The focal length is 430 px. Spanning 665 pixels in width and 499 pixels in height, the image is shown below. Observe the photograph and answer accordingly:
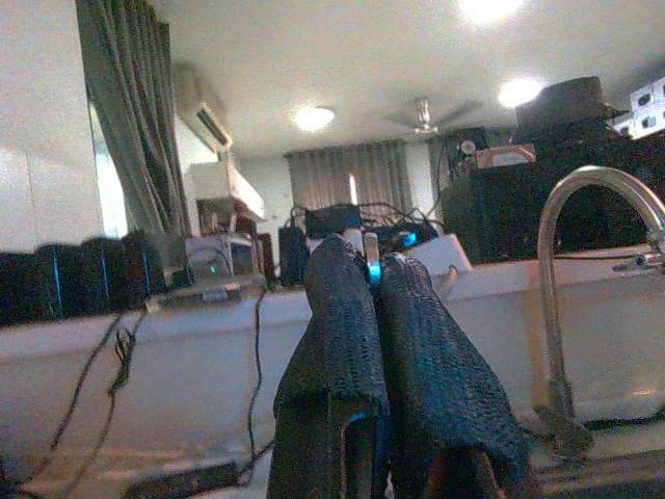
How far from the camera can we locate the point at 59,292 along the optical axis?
56.7 cm

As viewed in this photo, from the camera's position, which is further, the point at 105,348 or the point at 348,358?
the point at 105,348

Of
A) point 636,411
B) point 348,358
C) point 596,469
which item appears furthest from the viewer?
point 636,411

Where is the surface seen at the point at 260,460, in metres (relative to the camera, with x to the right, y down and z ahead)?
(-0.089, 0.259, 0.504)

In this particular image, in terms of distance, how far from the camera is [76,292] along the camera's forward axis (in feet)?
1.901

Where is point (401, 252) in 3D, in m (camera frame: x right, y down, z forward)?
(0.087, 0.005, 0.529)

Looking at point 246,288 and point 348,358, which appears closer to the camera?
point 348,358

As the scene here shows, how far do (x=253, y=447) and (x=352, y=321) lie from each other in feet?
1.641

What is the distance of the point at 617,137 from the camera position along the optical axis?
25.89 inches

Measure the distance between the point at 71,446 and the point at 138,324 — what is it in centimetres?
17.3

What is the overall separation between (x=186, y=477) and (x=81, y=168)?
910mm

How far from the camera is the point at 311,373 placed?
0.207ft

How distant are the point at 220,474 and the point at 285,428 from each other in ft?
1.662

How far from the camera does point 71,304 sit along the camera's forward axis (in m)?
0.574

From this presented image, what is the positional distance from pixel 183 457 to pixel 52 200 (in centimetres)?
73.9

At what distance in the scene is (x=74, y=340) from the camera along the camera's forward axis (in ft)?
1.644

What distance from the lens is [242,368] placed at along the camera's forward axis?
0.515 m

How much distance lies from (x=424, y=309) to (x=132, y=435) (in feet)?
1.814

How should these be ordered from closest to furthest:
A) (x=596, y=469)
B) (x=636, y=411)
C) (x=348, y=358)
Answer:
(x=348, y=358) < (x=596, y=469) < (x=636, y=411)

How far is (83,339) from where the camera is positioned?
50.1 centimetres

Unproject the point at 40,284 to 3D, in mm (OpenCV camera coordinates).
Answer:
(-400, 50, 564)

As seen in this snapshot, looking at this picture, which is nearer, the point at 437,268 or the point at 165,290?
the point at 437,268

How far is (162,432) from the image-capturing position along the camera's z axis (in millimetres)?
510
